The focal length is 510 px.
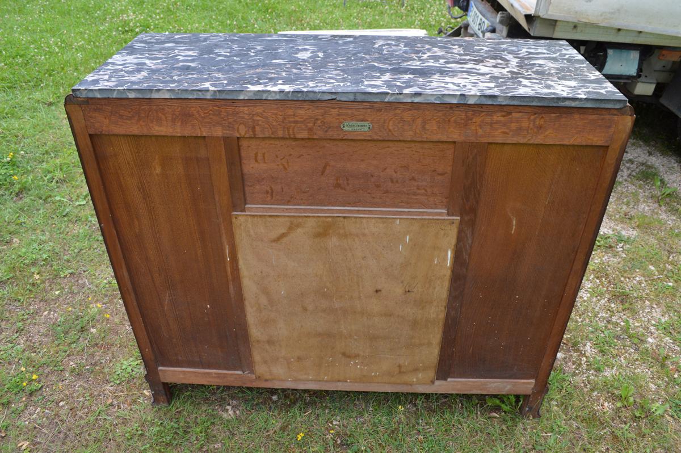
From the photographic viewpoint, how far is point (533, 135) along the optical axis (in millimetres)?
1664

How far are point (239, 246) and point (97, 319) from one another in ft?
5.02

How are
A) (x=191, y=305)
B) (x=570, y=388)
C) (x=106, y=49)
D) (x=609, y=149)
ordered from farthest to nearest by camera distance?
1. (x=106, y=49)
2. (x=570, y=388)
3. (x=191, y=305)
4. (x=609, y=149)

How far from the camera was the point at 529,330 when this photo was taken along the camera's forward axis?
2166mm

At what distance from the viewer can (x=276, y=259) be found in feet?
6.48

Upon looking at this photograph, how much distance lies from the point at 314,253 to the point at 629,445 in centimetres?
172

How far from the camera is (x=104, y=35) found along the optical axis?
665cm

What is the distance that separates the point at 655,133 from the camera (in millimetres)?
4930

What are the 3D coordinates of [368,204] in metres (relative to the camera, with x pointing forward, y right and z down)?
(1.84, 0.10, -0.08)

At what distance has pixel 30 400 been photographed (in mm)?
2529

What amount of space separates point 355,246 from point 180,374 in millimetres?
1086

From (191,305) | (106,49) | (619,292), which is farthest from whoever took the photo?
(106,49)

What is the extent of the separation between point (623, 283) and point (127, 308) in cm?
292

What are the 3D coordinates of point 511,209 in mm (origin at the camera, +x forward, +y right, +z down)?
(1838, 611, -60)

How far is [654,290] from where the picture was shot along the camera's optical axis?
3.22 meters

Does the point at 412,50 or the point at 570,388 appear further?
the point at 570,388

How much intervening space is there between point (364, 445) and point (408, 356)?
0.48 metres

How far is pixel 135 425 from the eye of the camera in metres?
2.40

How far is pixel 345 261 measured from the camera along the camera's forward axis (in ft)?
6.46

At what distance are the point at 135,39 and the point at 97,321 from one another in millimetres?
1620

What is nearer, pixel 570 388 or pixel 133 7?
pixel 570 388

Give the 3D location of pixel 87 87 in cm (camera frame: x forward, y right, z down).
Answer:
(163, -81, -44)

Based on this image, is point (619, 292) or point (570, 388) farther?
point (619, 292)
